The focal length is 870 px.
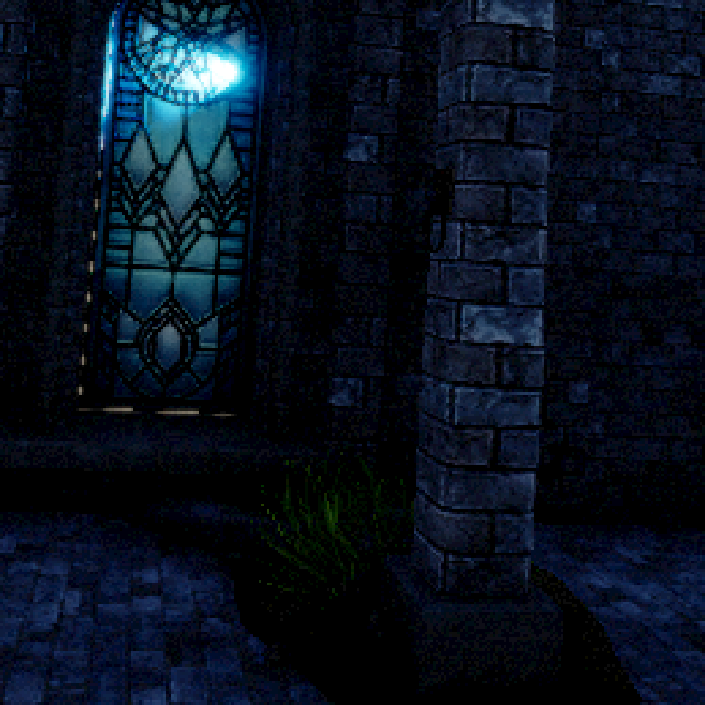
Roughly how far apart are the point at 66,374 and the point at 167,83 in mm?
2478

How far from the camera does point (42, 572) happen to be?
560 cm

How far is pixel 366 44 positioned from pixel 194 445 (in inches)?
134

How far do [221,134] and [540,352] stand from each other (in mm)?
3708

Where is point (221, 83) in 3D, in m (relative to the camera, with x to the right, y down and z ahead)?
(-1.10, -2.28, 6.97)

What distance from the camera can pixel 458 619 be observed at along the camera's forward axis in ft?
14.5

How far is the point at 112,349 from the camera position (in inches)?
278

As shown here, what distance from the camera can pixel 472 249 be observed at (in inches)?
171

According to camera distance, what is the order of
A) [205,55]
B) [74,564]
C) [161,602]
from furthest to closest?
[205,55], [74,564], [161,602]

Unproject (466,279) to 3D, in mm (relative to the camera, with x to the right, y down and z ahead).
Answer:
(548, -392, 4349)

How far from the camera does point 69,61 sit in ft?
19.9

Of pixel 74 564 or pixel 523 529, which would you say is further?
pixel 74 564

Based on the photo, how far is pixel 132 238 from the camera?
697 cm

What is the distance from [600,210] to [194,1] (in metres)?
3.88

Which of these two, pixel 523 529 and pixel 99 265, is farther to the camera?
pixel 99 265

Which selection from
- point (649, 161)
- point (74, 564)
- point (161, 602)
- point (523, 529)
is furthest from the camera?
point (649, 161)

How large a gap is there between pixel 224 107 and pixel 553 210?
2.91 m

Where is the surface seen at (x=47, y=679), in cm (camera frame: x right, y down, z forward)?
(-146, 148, 438)

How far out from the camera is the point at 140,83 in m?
6.81

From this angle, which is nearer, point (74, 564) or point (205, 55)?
point (74, 564)

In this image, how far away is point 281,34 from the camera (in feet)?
21.7

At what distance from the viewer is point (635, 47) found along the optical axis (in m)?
7.42

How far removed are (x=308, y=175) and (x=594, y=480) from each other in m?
3.48
